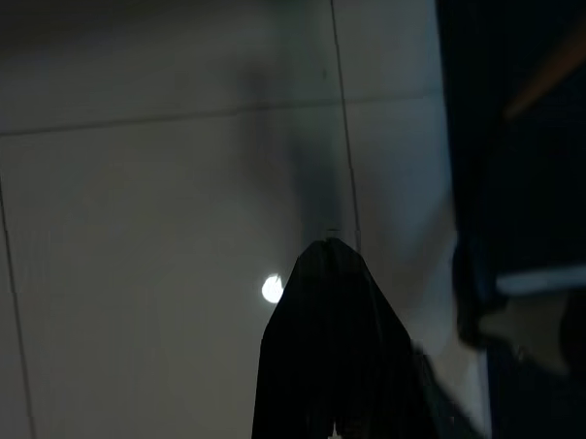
measured depth of the point at (349, 204) - 67.5 centimetres
measured depth of the point at (327, 37) - 67.5 centimetres
measured depth of the point at (287, 306) - 8.0 centimetres
measured depth of the point at (331, 174) - 66.0 centimetres
measured depth of the point at (0, 167) - 67.1 centimetres
measured depth of the point at (355, 165) - 67.7 centimetres
